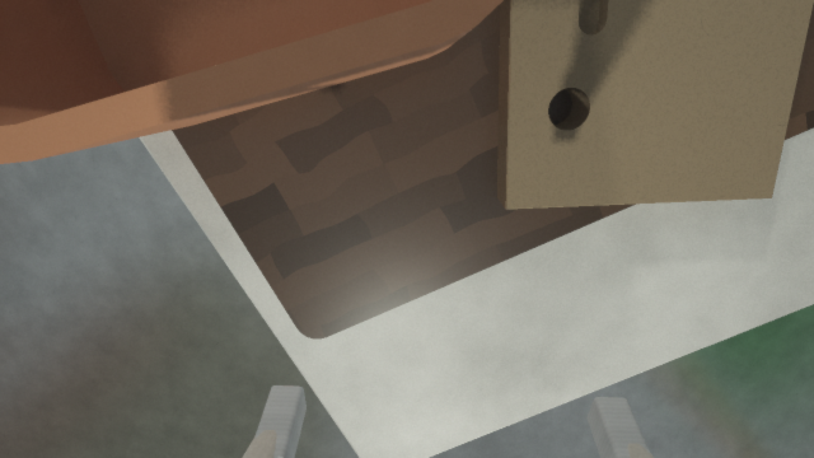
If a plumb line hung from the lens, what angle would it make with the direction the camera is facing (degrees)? around 18°
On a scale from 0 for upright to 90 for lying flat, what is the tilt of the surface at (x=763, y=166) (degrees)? around 90°
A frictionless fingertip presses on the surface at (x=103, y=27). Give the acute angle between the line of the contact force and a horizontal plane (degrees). around 90°
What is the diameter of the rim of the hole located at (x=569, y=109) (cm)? around 1.5 cm
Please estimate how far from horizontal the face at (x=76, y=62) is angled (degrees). around 90°
